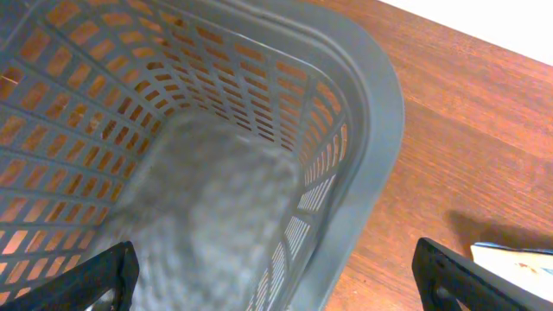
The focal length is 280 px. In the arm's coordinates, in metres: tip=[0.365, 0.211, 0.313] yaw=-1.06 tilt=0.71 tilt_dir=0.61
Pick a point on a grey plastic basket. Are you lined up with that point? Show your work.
Grey plastic basket: pixel (380, 113)
Where the gripper would land if lowered straight down: (295, 233)
Offset right in the image: about 0.051 m
Offset up in the image: about 0.066 m
Image right, in the arm's axes = (cos(yaw), sin(yaw)) = (cos(-1.06), sin(-1.06)) = (0.489, -0.872)
Image up, in the arm's axes = (-sin(yaw), cos(yaw)) = (0.872, 0.489)
Move = offset right * image right + offset up * image up = 0.051 * (0.489, -0.872) + 0.066 * (0.872, 0.489) = (0.082, -0.012) m
New position = tip + move = (0.365, 0.211) + (0.082, -0.012) = (0.447, 0.199) m
Distance to move = sqrt(0.082^2 + (-0.012)^2) = 0.083 m
Lined up (within 0.02 m)? 0.083 >= 0.02, so no
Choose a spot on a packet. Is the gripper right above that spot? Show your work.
Packet: pixel (518, 258)
Where the gripper would land if lowered straight down: (295, 233)
Offset right in the image: about 0.294 m
Offset up in the image: about -0.030 m
Image right, in the arm's axes = (cos(yaw), sin(yaw)) = (cos(-1.06), sin(-1.06)) = (0.489, -0.872)
Image up, in the arm's axes = (-sin(yaw), cos(yaw)) = (0.872, 0.489)
Move = offset right * image right + offset up * image up = 0.294 * (0.489, -0.872) + (-0.030) * (0.872, 0.489) = (0.118, -0.271) m
New position = tip + move = (0.365, 0.211) + (0.118, -0.271) = (0.483, -0.060) m
Distance to move = sqrt(0.118^2 + (-0.271)^2) = 0.296 m
Lined up (within 0.02 m)? 0.296 >= 0.02, so no
